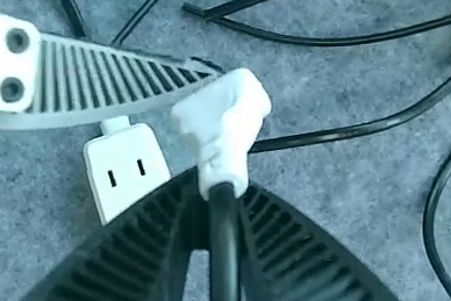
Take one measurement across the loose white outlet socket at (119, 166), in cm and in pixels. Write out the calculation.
Real span: about 2.9 cm
Edge pixels: (88, 177), (162, 153)
Span in the image = sqrt((162 - 88)^2 + (177 - 153)^2) = 78 px
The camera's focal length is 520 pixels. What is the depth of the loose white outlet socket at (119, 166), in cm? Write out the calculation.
Distance = focal length * real span / span in the image = 520 * 2.9 / 78 = 19.3 cm
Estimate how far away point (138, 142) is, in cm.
20.7
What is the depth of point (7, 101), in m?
0.12
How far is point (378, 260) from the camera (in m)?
0.23
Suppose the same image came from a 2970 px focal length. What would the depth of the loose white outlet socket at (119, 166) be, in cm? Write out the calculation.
Distance = focal length * real span / span in the image = 2970 * 2.9 / 78 = 110.4 cm
